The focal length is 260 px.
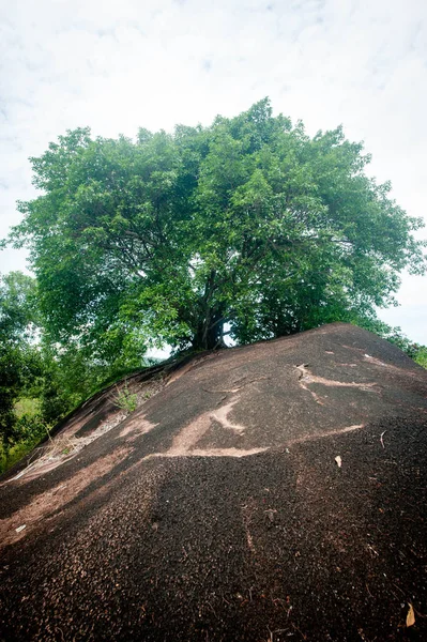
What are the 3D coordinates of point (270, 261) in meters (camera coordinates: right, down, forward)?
(2.12, -2.22, 9.62)

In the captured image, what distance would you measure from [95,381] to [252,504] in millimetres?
12882

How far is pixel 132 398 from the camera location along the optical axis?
6.73 meters

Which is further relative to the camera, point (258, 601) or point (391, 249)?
point (391, 249)

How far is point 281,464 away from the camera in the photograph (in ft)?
7.61

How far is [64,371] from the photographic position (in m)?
13.1

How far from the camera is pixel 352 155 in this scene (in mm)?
10398

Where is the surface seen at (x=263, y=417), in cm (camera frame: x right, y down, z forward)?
(61, 117, 313)

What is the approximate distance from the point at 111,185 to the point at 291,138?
6619mm

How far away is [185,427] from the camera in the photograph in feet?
11.1

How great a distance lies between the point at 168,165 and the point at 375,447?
9.91 metres

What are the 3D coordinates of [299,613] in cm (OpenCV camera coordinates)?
(44, 152, 134)

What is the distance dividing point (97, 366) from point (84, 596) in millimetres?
12486

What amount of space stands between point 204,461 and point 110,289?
402 inches

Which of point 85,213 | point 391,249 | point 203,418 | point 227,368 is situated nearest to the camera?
point 203,418

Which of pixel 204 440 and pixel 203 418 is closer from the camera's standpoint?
pixel 204 440

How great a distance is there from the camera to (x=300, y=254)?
8742 mm

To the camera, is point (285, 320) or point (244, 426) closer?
point (244, 426)

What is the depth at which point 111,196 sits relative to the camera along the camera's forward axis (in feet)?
27.7

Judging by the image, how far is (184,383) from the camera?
5.64 metres

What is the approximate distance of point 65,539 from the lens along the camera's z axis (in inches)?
73.7

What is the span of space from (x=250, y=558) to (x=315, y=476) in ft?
2.71

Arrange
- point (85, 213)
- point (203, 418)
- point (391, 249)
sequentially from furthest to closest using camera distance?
point (391, 249), point (85, 213), point (203, 418)
